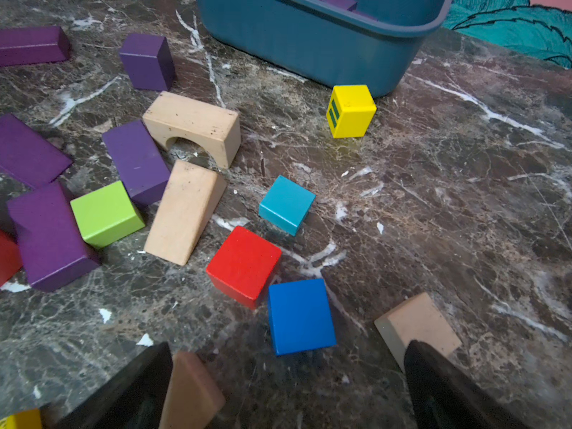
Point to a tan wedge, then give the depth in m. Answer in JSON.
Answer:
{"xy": [186, 211], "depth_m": 0.152}

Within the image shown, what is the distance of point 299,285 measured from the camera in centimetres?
12.3

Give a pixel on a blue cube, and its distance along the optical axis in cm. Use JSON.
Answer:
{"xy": [300, 315], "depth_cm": 11.6}

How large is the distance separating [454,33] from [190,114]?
366mm

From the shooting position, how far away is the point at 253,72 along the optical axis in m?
0.246

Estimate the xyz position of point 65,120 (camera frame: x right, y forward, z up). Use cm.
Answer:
(-17.9, 19.5, 7.1)

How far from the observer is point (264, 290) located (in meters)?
0.135

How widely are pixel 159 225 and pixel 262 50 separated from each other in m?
0.183

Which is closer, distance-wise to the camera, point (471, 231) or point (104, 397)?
point (104, 397)

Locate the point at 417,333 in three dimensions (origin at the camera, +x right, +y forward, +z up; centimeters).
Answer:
(7.0, 12.7, -5.9)

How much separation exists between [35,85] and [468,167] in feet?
1.261

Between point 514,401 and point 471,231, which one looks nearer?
point 514,401

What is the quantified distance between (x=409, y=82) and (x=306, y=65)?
4.81 inches

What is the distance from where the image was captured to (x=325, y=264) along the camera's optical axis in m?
0.161

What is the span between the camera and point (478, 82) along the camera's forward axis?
0.280 metres

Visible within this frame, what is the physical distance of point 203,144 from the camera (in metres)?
0.171

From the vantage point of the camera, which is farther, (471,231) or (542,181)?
(542,181)

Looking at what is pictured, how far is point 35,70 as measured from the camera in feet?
0.714

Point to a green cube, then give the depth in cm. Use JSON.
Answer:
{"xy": [105, 213], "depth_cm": 14.6}

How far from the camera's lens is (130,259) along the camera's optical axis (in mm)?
150
